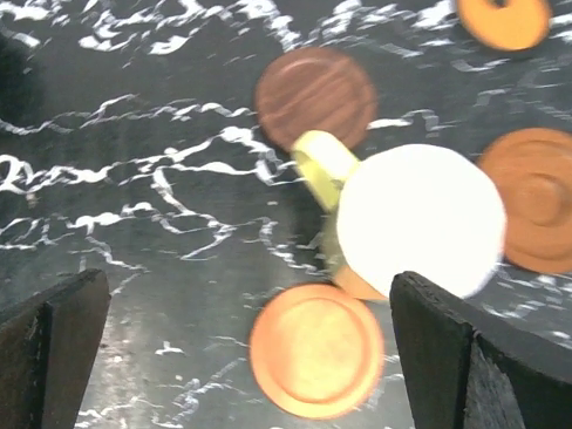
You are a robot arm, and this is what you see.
Which way should the camera turn, left or right, for the light orange coaster at x=504, y=9 to leave the frame before whatever is at the centre of the current view does? Left
Measured horizontally, which side edge of the photo is a shorter distance from the light orange coaster at x=504, y=9: right or left? Right
